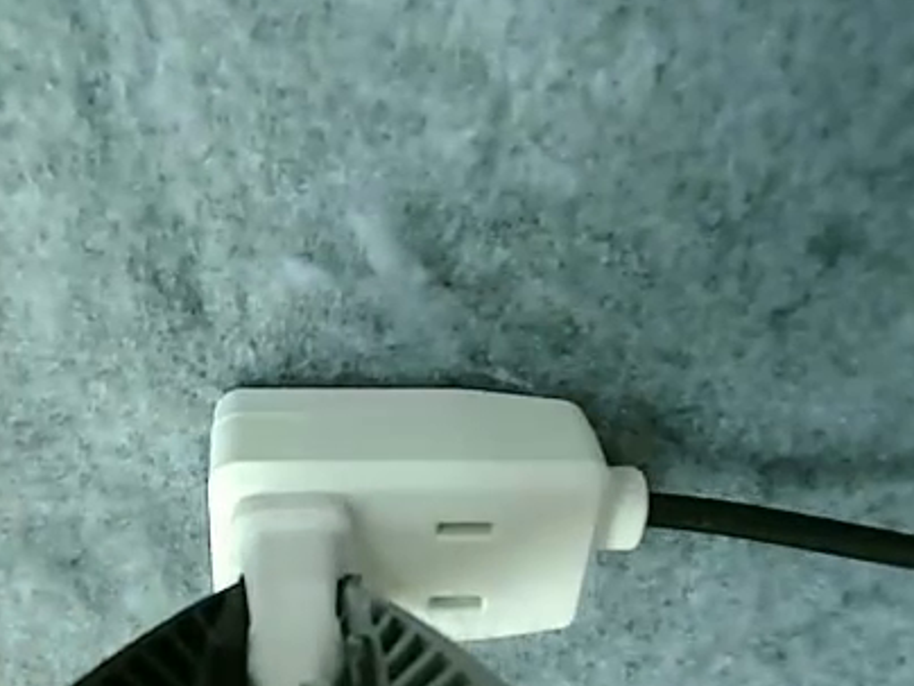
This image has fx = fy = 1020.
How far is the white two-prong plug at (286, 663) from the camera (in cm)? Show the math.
Physical span: about 1.1 cm
Edges: (247, 663), (340, 663)
Apparent span = 340 - 247 = 93 px
Depth = focal length * physical span / apparent span = 1020 * 1.1 / 93 = 12.1 cm
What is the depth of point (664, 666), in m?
0.155
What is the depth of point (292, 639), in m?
0.118
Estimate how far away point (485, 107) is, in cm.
11.8
